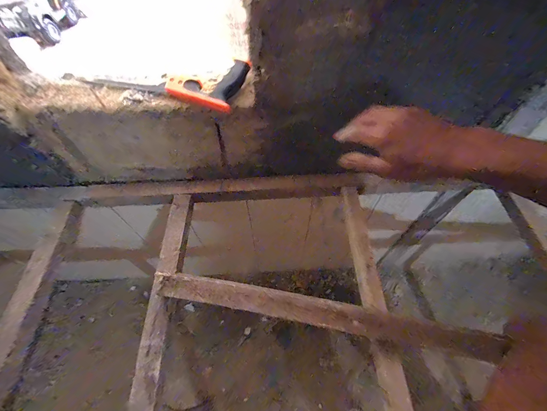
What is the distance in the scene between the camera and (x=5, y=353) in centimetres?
51.1

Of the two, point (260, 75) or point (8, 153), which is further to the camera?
point (8, 153)

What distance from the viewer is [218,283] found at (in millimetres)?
479

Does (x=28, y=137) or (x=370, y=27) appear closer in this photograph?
(x=370, y=27)

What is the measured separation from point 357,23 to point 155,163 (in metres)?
0.529

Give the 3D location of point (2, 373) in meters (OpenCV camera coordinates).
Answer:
(-0.483, 0.298, 0.463)

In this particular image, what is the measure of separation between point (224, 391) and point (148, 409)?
0.391 feet

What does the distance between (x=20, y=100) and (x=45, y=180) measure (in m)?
0.195

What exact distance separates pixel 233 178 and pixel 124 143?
0.887ft

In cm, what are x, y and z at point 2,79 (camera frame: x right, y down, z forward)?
(-53.5, -24.9, 51.3)

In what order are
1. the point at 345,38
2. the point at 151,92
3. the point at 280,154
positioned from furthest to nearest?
1. the point at 280,154
2. the point at 151,92
3. the point at 345,38

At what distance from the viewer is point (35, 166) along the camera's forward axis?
619mm

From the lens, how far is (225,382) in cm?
46.2

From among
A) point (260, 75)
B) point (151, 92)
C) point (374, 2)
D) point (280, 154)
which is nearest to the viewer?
point (374, 2)

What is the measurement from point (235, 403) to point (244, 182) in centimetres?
46.1

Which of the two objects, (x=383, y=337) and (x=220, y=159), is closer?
(x=383, y=337)

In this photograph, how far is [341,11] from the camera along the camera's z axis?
40.8 centimetres

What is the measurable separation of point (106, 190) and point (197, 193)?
0.806 ft

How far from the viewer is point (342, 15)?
0.413 metres

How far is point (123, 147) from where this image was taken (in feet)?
2.065

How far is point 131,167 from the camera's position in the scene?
0.663 m

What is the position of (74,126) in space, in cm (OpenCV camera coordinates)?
(-44.2, -17.6, 57.7)

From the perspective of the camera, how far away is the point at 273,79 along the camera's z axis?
0.490 m
